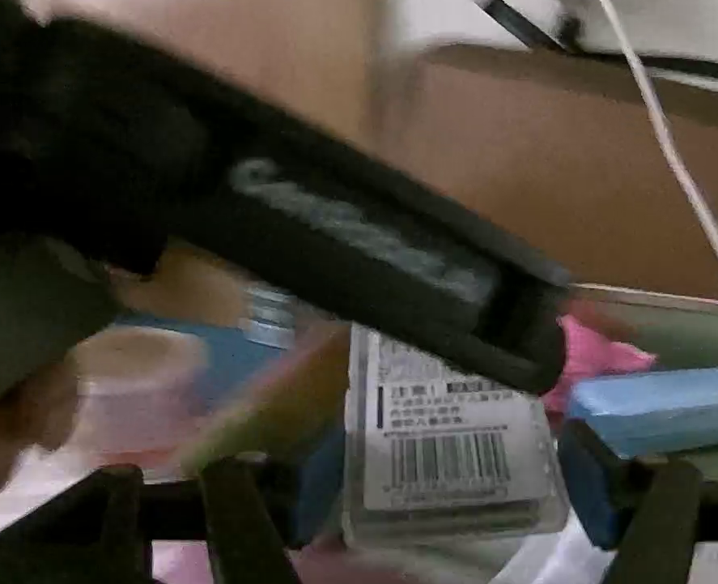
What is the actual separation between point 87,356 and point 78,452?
51mm

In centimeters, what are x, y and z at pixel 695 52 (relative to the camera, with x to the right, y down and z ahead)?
(28.1, -20.9, 42.7)

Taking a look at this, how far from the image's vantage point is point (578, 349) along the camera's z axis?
1.124 ft

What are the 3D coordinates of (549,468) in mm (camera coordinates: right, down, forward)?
(39, 37, 116)

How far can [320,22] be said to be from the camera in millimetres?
499

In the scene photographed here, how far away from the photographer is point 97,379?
10.83 inches

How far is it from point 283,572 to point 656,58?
1.656ft

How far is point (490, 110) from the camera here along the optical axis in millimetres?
462

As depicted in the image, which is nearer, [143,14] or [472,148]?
[472,148]

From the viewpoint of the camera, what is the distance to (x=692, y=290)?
0.42m

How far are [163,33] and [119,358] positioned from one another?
0.39 meters

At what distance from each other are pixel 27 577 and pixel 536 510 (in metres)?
0.09

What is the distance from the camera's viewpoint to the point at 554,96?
0.44 meters

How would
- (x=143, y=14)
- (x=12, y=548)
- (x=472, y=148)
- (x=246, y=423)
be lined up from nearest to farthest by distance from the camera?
(x=12, y=548) → (x=246, y=423) → (x=472, y=148) → (x=143, y=14)

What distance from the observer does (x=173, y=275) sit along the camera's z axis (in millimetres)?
599

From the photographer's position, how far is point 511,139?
1.503 feet

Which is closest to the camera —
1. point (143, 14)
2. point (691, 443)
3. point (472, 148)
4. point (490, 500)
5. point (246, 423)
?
point (490, 500)

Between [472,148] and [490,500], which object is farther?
[472,148]

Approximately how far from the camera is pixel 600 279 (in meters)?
0.45

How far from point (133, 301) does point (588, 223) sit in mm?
448

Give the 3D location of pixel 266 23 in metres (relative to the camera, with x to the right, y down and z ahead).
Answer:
(-0.091, -0.244, 0.513)

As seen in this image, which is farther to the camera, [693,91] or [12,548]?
[693,91]

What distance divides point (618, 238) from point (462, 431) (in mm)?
365
